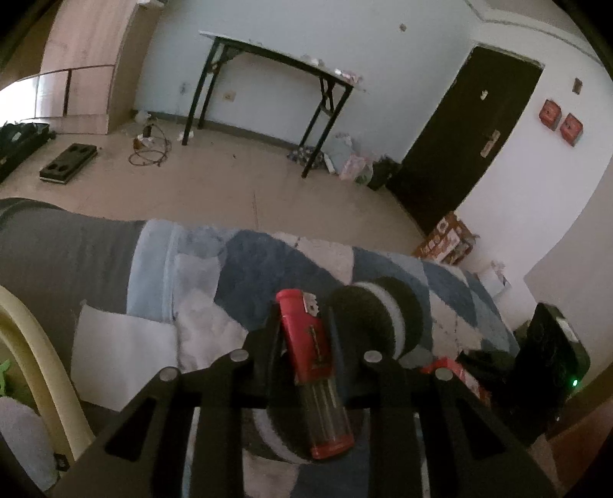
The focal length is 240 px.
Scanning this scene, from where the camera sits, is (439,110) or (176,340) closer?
(176,340)

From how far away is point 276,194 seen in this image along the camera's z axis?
1.380 meters

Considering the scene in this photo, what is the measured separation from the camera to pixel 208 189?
1118 millimetres

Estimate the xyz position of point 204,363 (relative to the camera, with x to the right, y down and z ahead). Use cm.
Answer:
(-6.6, 7.4, 13.5)

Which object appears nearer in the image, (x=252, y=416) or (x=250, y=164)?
(x=252, y=416)

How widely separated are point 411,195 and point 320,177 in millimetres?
1009

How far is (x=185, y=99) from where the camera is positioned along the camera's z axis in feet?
4.553

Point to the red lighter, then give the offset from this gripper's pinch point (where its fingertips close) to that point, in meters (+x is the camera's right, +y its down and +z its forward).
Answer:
[308, 343], offset (0.003, 0.005, -0.031)

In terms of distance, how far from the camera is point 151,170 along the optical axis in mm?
1009

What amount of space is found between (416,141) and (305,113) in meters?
1.248

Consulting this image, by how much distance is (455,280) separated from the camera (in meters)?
0.367

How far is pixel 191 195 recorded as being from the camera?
103.4 cm

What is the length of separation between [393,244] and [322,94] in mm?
1325

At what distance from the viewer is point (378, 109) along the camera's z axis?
1814mm

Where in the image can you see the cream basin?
(35, 345)

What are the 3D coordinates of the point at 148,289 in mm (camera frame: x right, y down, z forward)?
(-116, 27, 149)

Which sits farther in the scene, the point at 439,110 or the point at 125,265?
the point at 439,110

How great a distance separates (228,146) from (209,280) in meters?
1.665

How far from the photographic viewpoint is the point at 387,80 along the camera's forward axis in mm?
1582
